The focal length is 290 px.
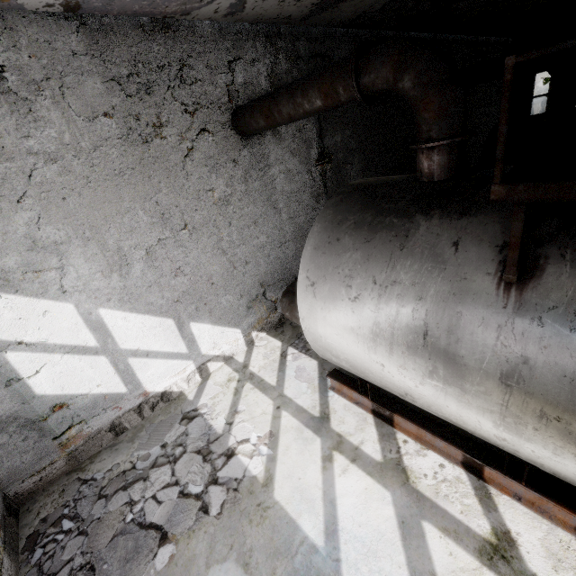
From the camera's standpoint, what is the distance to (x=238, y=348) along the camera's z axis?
7.57 m

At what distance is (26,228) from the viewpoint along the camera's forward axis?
4.39m

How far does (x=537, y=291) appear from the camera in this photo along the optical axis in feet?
8.09

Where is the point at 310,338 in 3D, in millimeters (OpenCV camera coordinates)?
(388, 860, 4871)

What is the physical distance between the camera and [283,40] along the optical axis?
260 inches

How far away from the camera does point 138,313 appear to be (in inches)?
225

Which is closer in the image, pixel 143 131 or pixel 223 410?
pixel 143 131

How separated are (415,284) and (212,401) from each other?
4985 millimetres

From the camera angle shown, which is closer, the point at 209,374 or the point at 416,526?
the point at 416,526

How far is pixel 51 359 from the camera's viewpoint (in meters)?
4.93

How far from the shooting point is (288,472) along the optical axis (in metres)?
4.56

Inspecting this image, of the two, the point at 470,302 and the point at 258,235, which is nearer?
the point at 470,302

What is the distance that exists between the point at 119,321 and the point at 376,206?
16.5 feet

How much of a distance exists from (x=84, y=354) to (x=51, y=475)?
233 centimetres

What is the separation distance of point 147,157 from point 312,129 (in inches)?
176

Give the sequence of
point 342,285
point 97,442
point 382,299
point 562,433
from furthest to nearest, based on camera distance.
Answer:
1. point 97,442
2. point 342,285
3. point 382,299
4. point 562,433

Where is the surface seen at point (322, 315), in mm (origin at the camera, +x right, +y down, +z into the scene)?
(519, 411, 4316)

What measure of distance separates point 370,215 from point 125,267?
4.46 meters

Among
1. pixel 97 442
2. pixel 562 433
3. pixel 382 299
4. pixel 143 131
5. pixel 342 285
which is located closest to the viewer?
pixel 562 433

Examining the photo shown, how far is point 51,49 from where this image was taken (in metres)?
4.18

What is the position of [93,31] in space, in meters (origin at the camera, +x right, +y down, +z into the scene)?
(-3.00, -3.96, 4.43)

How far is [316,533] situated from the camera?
3793 mm

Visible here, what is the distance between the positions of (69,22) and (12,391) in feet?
18.8
